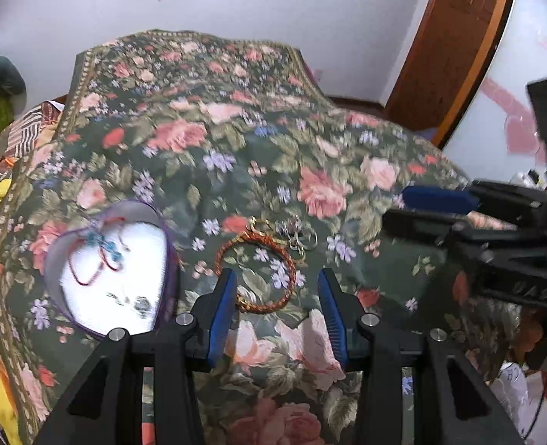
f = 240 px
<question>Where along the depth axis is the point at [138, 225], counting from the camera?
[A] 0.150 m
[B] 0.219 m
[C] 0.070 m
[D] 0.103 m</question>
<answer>A</answer>
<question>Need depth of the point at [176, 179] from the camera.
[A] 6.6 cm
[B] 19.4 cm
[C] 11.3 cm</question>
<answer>B</answer>
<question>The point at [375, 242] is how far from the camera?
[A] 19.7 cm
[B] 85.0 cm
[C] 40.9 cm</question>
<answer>A</answer>
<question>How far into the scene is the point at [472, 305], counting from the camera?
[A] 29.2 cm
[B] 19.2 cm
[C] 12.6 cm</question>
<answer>C</answer>
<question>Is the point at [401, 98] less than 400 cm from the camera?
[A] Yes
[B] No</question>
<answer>A</answer>
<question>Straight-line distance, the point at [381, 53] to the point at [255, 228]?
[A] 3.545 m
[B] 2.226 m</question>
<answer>B</answer>
